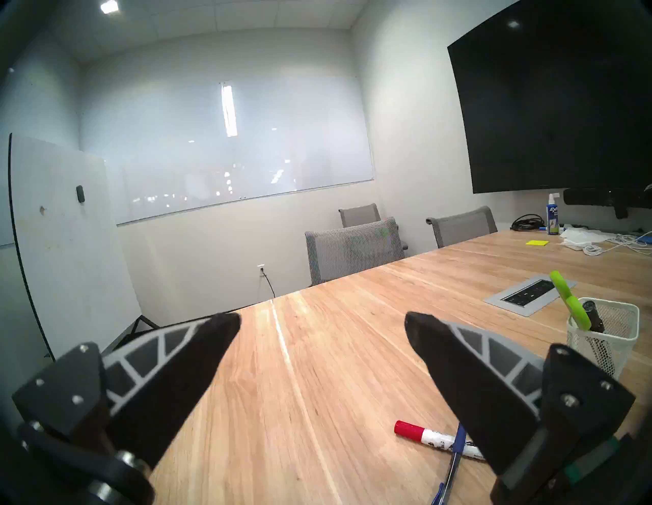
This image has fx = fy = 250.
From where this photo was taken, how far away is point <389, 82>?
Roughly 215.1 centimetres from the viewpoint.
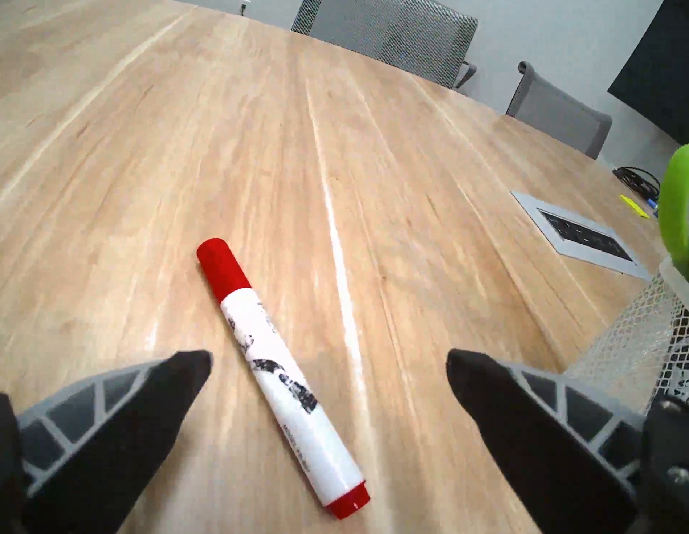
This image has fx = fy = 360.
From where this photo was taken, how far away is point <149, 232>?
Roughly 18.3 centimetres from the viewpoint.
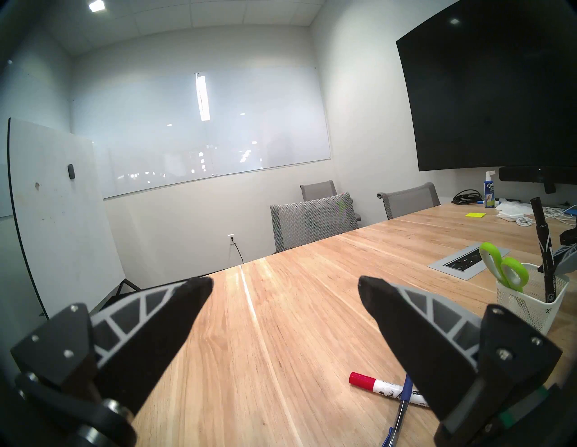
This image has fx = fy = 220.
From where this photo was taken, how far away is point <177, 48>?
Roughly 214.7 centimetres from the viewpoint.
